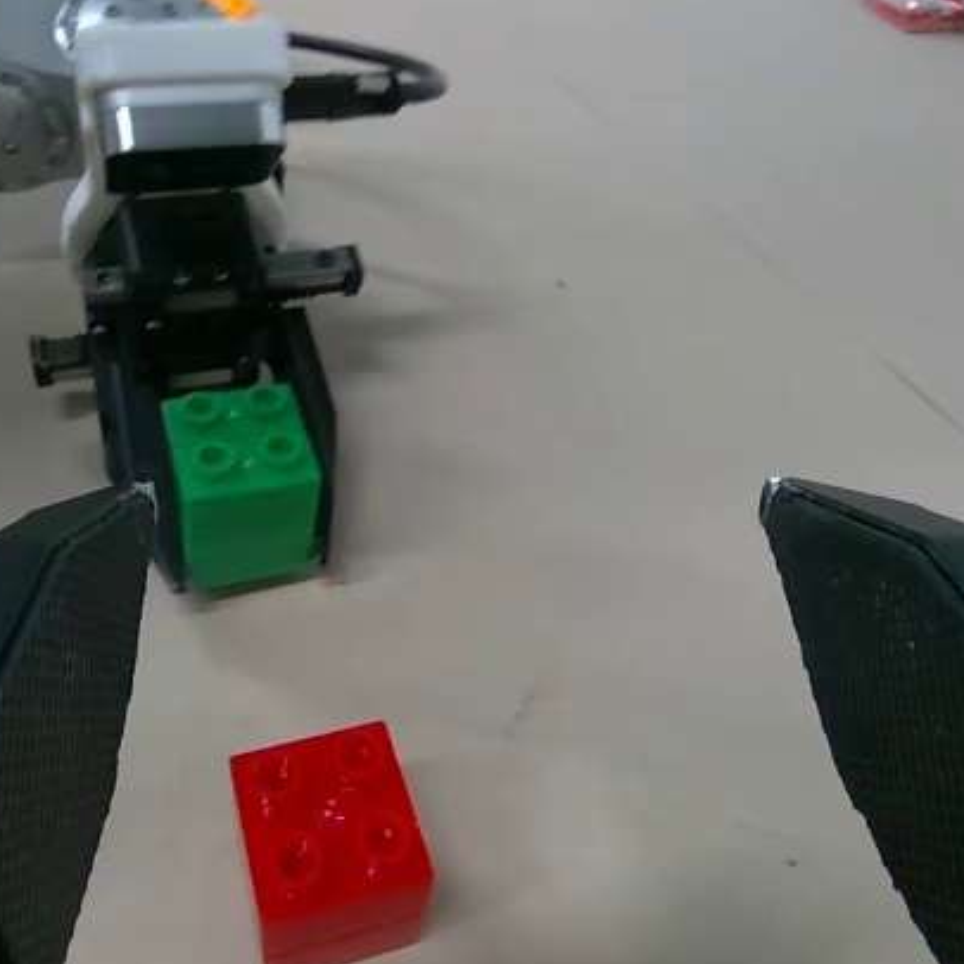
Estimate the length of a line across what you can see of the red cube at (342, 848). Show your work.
True size ≈ 3.0 cm
Opposite edges: (251, 870), (422, 830)
Size in pixels = √((422 − 251)² + (870 − 830)²) = 176 px
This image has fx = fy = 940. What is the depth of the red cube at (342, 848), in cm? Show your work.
Distance = focal length × true size / size in pixels = 940 × 3.0 / 176 = 16.0 cm
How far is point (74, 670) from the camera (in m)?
0.076
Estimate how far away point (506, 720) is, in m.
0.213
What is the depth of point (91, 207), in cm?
24.4
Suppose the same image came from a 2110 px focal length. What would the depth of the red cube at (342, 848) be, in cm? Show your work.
Distance = focal length × true size / size in pixels = 2110 × 3.0 / 176 = 36.0 cm
